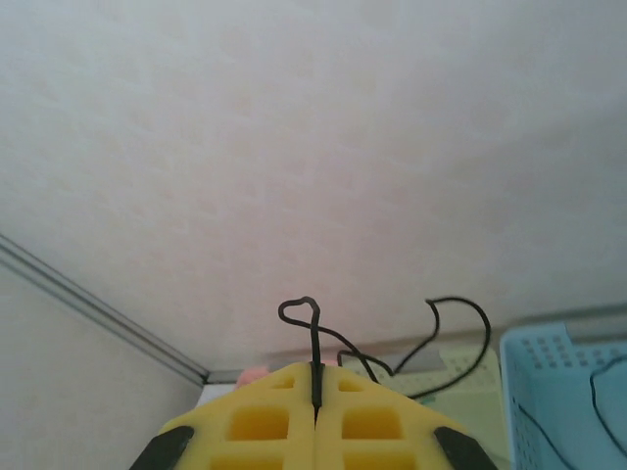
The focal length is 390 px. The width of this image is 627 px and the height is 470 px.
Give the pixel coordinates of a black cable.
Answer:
(313, 348)

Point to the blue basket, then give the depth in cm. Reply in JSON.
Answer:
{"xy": [534, 372], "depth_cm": 43.5}

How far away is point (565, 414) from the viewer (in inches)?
15.93

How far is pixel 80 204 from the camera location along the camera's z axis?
0.487 m

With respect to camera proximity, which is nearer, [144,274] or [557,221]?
[557,221]

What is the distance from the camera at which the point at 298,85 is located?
0.950 feet

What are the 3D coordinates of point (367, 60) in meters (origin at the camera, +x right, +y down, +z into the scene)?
(0.037, -0.122, 0.264)

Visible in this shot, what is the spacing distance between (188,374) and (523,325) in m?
0.698

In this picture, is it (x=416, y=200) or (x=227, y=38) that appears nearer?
(x=227, y=38)

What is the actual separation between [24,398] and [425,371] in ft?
2.129

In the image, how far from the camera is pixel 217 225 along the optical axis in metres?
0.448

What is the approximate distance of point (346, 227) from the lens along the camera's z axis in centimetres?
39.7

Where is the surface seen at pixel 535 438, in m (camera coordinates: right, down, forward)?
(0.230, 0.208, 0.398)

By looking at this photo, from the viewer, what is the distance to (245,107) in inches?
12.37

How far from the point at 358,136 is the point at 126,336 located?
68.5 cm

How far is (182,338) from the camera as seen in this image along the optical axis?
77.4 centimetres

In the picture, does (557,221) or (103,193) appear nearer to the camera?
(557,221)

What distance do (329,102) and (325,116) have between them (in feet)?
0.041

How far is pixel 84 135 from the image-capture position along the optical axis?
0.386 meters
